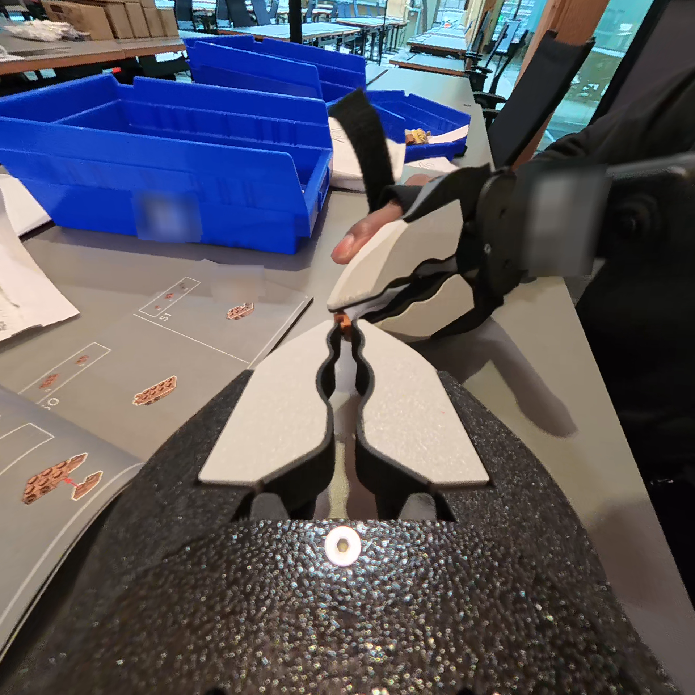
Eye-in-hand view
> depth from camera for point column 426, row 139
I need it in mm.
714 mm.
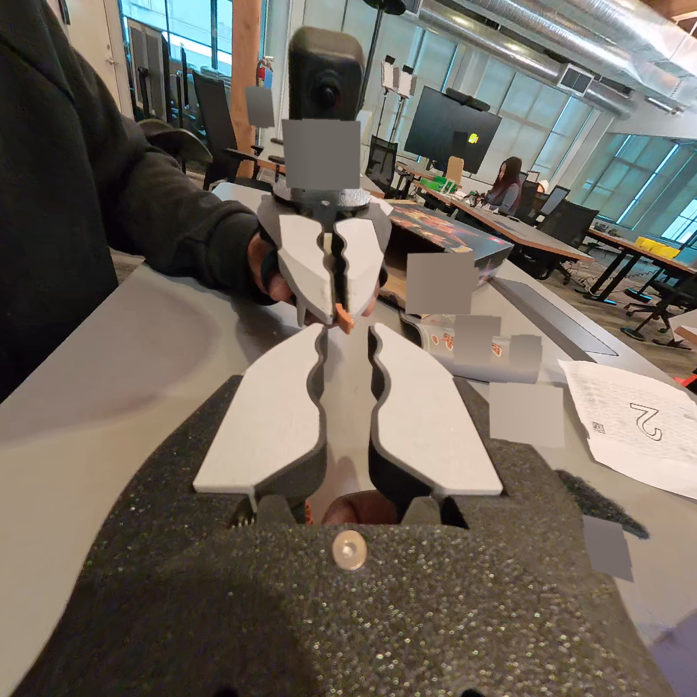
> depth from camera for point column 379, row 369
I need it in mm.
99 mm.
